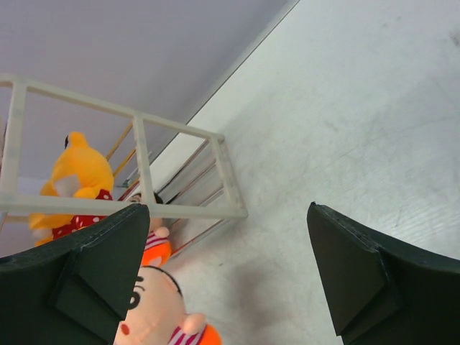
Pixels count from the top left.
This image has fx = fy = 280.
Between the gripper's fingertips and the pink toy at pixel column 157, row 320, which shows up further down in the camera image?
the pink toy at pixel column 157, row 320
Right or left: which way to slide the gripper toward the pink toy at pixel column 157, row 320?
left
